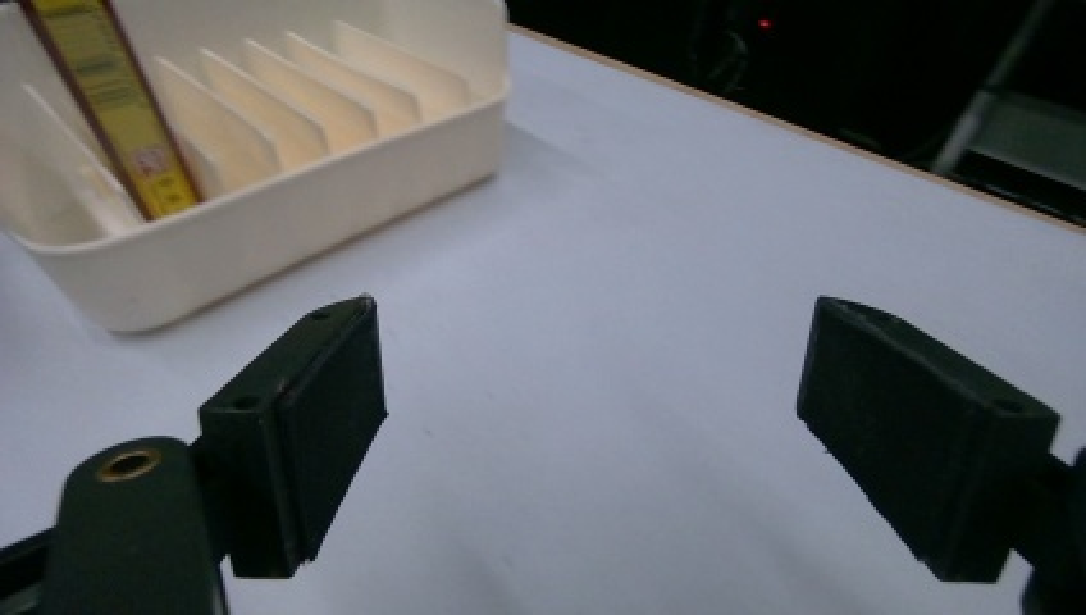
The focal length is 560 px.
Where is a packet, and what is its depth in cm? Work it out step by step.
Pixel: (111, 96)
Edge pixels: (86, 115), (143, 81)
Span in pixels = sqrt((143 - 86)^2 + (115 - 81)^2) = 66 px
Real span: about 2.2 cm
Depth = focal length * real span / span in pixels = 560 * 2.2 / 66 = 18.7 cm
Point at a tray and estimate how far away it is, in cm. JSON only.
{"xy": [293, 216], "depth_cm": 23.9}
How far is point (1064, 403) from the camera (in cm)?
22.2
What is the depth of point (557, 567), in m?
0.166
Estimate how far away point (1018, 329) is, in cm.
25.2
